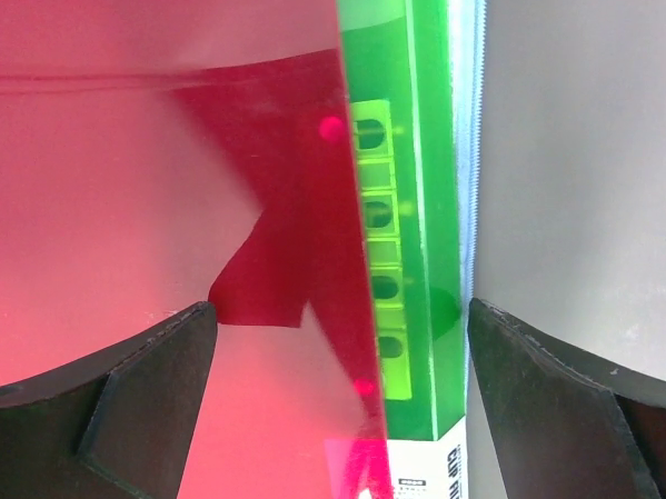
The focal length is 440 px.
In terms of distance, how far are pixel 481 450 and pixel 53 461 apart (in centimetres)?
14.6

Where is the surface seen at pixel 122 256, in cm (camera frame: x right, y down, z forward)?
(-8.3, 0.3, 17.2)

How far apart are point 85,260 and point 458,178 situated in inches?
5.94

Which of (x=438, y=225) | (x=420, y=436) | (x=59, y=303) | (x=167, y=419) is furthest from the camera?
(x=59, y=303)

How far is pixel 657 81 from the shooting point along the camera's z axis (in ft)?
0.374

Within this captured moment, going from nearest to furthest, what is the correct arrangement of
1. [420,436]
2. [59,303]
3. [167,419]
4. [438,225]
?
[167,419] → [438,225] → [420,436] → [59,303]

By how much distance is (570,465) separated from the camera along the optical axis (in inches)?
3.18

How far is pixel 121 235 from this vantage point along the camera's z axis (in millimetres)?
170

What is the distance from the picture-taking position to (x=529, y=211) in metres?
0.135

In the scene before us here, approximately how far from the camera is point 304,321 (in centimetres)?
15.5

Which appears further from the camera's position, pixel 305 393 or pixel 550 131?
pixel 305 393

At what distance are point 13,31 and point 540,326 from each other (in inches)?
8.49

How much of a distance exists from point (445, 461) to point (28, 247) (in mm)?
191

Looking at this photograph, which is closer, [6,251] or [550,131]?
[550,131]

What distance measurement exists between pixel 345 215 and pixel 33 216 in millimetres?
137

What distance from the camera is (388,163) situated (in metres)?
0.125

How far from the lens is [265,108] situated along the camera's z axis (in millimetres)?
137

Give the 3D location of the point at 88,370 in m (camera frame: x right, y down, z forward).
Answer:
(-0.050, 0.025, 0.087)

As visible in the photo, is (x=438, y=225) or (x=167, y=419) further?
(x=438, y=225)

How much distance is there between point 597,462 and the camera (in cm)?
7.2

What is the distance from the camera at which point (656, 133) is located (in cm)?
11.8

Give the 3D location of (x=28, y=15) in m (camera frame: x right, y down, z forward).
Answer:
(-0.109, -0.084, 0.156)

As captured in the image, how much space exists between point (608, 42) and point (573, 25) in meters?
0.010
